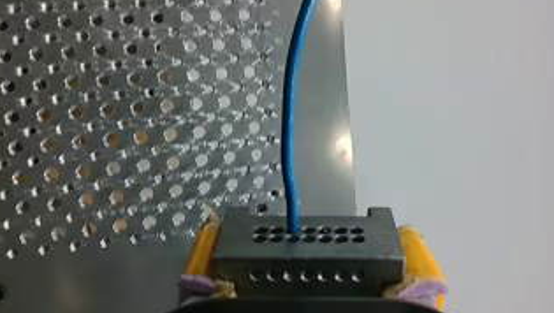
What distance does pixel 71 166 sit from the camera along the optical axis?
36.9 centimetres

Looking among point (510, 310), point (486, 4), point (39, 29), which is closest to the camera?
point (39, 29)

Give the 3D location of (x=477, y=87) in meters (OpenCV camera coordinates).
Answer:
(0.162, -0.056, 0.422)

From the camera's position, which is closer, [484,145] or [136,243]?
[136,243]

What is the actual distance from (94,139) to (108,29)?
76 millimetres

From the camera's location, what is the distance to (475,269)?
1.427 feet

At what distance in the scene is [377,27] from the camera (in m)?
0.407

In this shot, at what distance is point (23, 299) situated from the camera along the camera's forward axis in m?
0.369

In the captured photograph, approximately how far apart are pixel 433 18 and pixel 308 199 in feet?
0.569

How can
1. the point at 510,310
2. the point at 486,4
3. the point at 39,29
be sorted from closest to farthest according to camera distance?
the point at 39,29 → the point at 486,4 → the point at 510,310

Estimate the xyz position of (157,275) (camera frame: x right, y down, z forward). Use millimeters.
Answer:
(-85, 85, 381)

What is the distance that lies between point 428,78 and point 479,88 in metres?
0.045

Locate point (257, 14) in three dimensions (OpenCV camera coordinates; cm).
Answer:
(-1.4, -10.1, 38.2)

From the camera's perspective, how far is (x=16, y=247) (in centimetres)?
36.7

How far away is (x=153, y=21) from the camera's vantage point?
375 mm

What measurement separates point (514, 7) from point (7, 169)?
39.7 cm

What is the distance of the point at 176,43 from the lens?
0.375 meters

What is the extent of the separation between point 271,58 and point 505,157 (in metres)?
0.211

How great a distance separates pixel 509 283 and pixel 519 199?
7.3 cm

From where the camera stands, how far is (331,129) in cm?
39.3

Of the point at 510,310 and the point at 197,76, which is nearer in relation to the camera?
the point at 197,76

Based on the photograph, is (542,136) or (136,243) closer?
(136,243)

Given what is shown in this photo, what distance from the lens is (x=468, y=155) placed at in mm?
425
